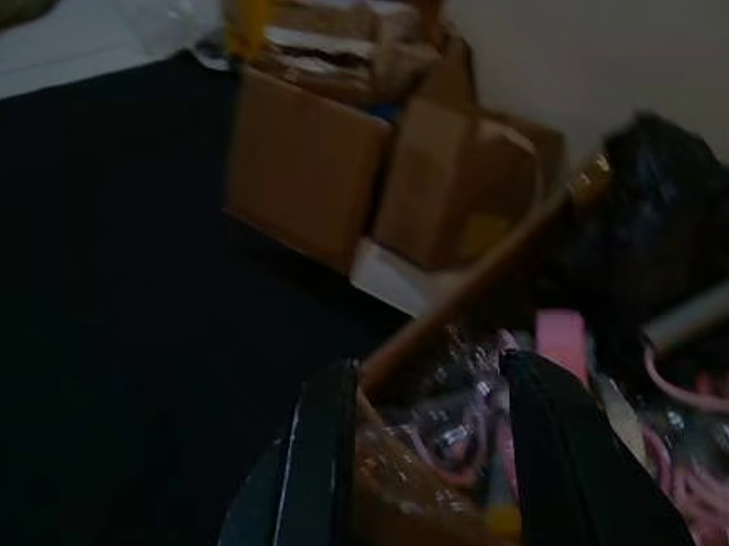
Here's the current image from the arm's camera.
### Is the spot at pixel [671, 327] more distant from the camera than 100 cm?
No

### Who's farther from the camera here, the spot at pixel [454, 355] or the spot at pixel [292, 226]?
The spot at pixel [292, 226]

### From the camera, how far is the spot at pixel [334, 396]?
9.2 cm

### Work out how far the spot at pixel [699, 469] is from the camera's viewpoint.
53.8 cm

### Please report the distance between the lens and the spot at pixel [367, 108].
92.1 cm

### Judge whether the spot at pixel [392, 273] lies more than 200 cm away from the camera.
No

